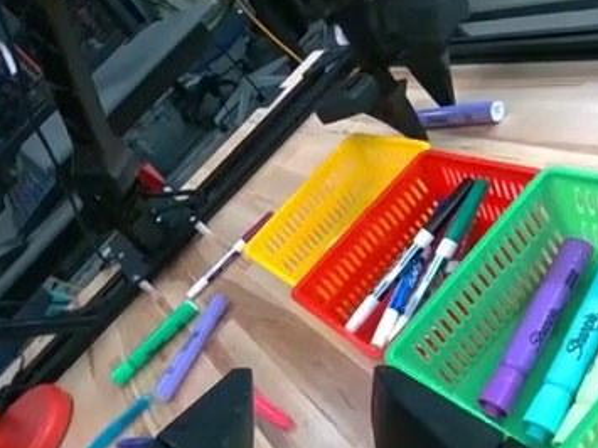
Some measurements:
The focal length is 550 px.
Taking leftward in the camera view as positive, is the sideways position of the blue marker at 583,339 minus that of the gripper positive or negative?

negative

In a NumPy image array indexed as img[row, col] with row 0 at the top, is the row index of the blue marker at 583,339 smaller than that of the purple marker at 576,251?

no

Would a line sliding down from the top of the photo reach the purple marker at 576,251 before the blue marker at 583,339?

yes

Would the right arm have the shorter reach to the blue marker at 583,339, if arms stood at the photo's left and right edges?

yes

